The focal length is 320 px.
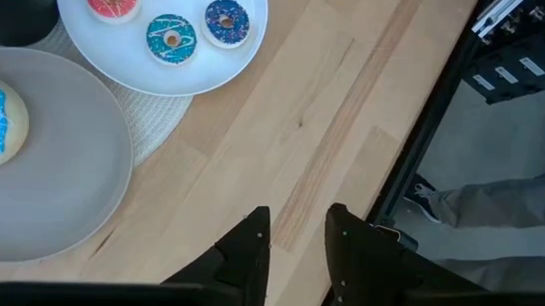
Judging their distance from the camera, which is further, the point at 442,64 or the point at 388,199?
the point at 442,64

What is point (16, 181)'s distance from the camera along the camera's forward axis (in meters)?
0.279

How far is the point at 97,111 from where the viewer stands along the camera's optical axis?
0.986ft

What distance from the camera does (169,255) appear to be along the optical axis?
31.4 cm

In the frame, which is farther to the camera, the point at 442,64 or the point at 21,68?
the point at 442,64

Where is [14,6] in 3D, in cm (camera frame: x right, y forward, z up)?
(-19.1, 23.2, 10.9)

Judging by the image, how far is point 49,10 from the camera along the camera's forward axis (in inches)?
10.91

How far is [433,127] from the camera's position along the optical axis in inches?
16.32

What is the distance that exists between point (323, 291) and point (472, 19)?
0.407m

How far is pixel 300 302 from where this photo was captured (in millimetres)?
350

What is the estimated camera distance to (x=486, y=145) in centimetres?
151.8

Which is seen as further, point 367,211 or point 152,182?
point 367,211

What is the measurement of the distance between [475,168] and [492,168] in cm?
9.9

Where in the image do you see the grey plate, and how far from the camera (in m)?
(57, 195), 0.287 m

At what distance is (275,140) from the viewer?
0.356 meters

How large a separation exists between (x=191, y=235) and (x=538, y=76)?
0.622 m

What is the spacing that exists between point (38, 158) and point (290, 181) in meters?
0.247

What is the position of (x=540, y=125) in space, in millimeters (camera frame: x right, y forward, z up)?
(1305, 1624, 135)
